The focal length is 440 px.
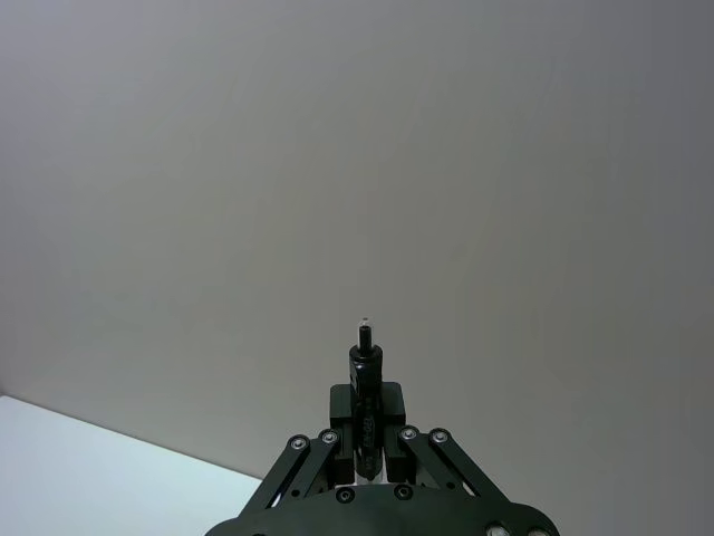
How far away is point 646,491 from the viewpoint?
29.9 centimetres

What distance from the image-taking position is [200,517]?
1.505ft

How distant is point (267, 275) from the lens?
1.275ft

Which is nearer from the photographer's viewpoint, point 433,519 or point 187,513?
point 433,519

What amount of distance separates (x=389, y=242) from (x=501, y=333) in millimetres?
101

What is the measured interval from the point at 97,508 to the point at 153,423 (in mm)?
107

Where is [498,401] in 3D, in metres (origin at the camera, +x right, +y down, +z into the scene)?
(0.107, 0.099, 0.327)

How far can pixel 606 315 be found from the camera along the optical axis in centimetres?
27.0

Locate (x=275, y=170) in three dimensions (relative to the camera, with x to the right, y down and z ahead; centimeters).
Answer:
(-6.2, -7.7, 34.4)

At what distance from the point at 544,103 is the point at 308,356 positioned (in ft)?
0.909

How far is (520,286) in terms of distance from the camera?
0.945ft

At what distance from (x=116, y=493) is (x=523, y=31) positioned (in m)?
0.602

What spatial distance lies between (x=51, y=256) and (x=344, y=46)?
46.5cm

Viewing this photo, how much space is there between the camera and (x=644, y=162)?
233 millimetres

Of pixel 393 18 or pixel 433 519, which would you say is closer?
pixel 433 519

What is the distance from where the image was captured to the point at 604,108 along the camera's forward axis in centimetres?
23.3

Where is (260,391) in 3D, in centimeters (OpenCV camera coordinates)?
(-9.6, 12.6, 45.0)

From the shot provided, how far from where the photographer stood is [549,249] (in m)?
0.271

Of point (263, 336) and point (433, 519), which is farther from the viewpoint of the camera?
point (263, 336)

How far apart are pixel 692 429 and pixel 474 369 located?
5.32 inches

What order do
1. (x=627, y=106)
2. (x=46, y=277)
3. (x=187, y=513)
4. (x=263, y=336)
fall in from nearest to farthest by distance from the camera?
1. (x=627, y=106)
2. (x=263, y=336)
3. (x=187, y=513)
4. (x=46, y=277)

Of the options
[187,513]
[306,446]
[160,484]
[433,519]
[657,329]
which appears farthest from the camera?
[160,484]

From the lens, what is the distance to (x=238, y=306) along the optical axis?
420 millimetres
